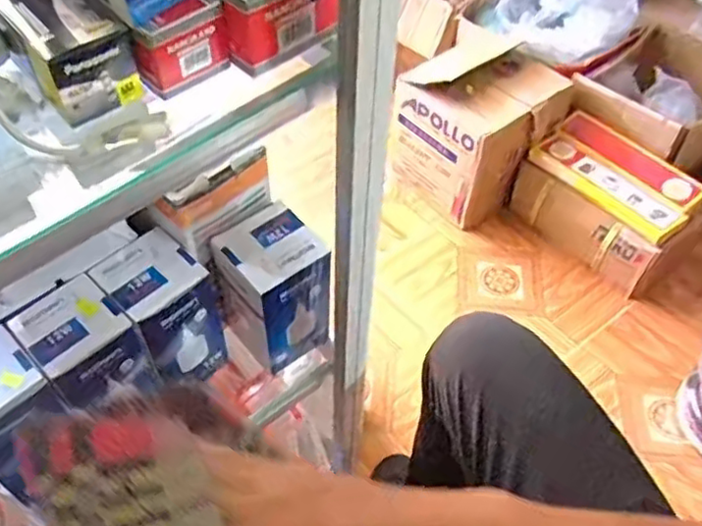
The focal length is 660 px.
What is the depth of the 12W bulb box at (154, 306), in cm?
66.7
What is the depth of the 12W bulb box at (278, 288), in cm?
68.1
